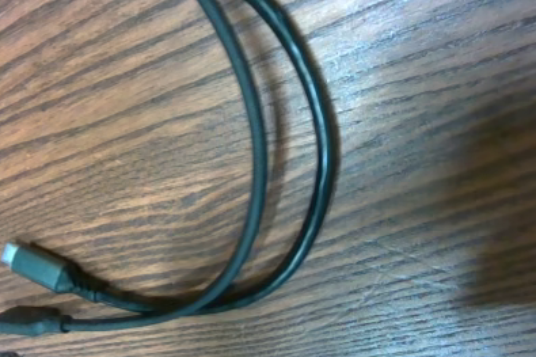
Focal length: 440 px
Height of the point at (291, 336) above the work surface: 0.000 metres.
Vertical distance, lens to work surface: 0.112 metres.
